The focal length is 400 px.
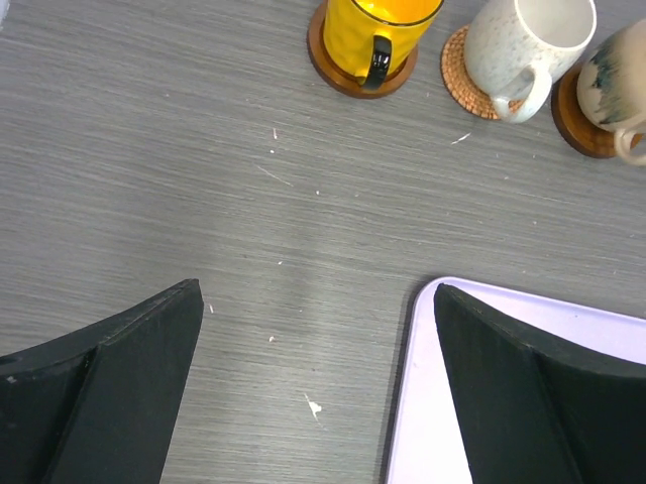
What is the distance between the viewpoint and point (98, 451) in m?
0.080

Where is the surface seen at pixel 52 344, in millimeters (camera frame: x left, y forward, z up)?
(59, 85, -22)

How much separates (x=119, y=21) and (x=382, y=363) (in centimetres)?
38.6

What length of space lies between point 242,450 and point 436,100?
37.0 cm

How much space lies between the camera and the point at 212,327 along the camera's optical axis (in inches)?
12.99

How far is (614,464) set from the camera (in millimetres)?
62

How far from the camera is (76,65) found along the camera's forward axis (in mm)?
338

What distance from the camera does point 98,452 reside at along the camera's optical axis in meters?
0.080

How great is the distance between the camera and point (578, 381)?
0.215 feet

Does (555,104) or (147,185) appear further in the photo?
(555,104)

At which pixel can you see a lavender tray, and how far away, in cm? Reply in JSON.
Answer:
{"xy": [424, 403], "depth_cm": 35.1}

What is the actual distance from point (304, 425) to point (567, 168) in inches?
14.56

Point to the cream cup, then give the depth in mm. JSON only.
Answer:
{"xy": [525, 40], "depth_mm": 316}

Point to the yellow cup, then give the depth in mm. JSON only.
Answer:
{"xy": [379, 20], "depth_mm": 290}

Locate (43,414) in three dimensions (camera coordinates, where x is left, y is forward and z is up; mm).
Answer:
(46, 64, -28)

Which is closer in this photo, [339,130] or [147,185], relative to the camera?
[147,185]

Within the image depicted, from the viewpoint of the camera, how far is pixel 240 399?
1.072 ft

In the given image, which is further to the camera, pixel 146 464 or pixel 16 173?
pixel 16 173

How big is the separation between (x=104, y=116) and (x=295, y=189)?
17.5 centimetres

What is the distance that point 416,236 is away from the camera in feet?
1.226
